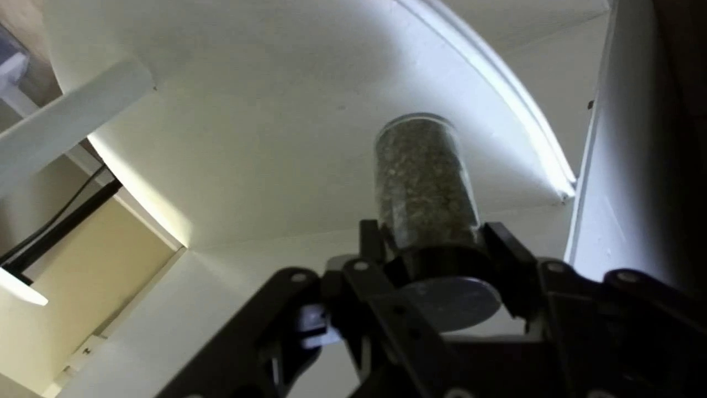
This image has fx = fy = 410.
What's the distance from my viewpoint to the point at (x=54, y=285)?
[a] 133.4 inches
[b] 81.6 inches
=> b
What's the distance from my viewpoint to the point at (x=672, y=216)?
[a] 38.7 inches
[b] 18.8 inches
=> b
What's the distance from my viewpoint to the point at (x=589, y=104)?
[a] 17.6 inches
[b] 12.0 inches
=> b
